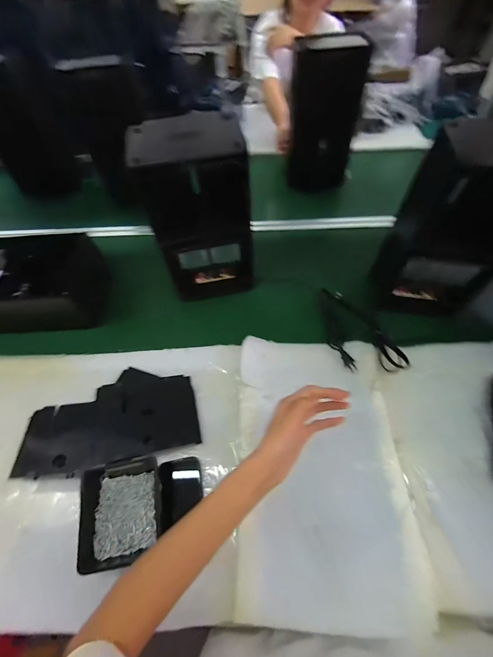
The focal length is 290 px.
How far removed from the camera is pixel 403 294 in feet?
2.382

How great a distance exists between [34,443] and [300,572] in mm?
500

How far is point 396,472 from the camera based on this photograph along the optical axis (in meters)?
0.501

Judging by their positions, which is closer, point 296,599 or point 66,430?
point 296,599

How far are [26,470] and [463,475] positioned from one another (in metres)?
0.751

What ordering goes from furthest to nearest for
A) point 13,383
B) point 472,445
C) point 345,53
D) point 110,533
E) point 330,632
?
1. point 345,53
2. point 13,383
3. point 472,445
4. point 110,533
5. point 330,632

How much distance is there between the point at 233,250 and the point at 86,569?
24.25 inches

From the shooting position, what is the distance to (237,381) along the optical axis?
59.8 cm

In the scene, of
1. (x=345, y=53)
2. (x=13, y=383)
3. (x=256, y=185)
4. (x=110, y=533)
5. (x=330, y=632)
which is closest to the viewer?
(x=330, y=632)

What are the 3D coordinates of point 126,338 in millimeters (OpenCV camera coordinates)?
(-325, 27, 780)

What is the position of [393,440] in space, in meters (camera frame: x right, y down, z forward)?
(0.269, 0.206, 0.527)

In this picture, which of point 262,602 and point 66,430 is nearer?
point 262,602

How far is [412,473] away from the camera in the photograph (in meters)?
0.503

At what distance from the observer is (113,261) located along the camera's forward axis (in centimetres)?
74.1

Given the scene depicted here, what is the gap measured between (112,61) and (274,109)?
0.715 m

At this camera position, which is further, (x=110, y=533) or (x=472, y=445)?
(x=472, y=445)

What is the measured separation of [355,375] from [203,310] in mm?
403

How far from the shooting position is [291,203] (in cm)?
114.2

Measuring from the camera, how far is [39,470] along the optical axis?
49.6 centimetres

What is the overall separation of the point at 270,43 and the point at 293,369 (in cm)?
140.0

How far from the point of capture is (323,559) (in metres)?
0.432

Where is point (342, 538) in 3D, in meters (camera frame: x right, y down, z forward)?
(0.149, 0.326, 0.446)

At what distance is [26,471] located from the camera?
19.46 inches
